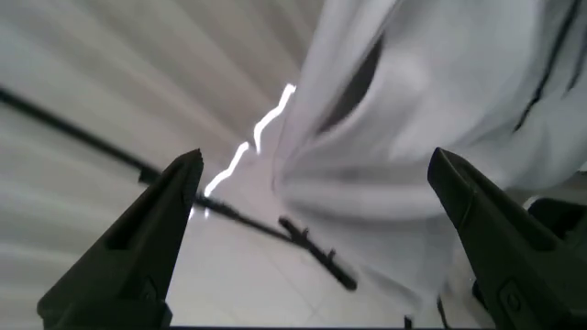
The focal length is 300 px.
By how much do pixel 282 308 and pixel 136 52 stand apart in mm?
1071

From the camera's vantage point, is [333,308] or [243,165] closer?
[333,308]

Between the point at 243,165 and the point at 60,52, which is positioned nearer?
the point at 60,52

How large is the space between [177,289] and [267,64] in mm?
1139

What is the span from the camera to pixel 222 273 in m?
1.298

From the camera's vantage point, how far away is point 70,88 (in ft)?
3.204

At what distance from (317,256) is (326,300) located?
15.1 cm

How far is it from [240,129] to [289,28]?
20.71 inches

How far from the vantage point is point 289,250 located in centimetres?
118.2

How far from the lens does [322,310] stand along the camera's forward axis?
1.027 meters

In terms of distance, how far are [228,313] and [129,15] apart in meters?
1.162

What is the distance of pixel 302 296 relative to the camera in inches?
42.54

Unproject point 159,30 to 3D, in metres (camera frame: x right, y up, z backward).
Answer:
(-0.473, 0.485, -1.048)

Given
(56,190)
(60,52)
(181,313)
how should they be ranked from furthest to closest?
(181,313) > (56,190) > (60,52)

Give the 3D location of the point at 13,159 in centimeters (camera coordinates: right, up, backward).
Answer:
(-90.9, 2.1, -95.5)

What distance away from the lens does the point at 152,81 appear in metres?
1.122

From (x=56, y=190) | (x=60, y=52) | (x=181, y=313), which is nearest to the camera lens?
(x=60, y=52)

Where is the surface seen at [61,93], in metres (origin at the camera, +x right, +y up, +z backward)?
(-0.761, 0.240, -0.970)

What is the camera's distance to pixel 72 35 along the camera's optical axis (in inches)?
35.83

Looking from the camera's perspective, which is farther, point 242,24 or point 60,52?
point 242,24

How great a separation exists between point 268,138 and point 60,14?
2.962 feet

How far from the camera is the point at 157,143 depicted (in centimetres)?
126.2

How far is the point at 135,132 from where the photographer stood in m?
1.180
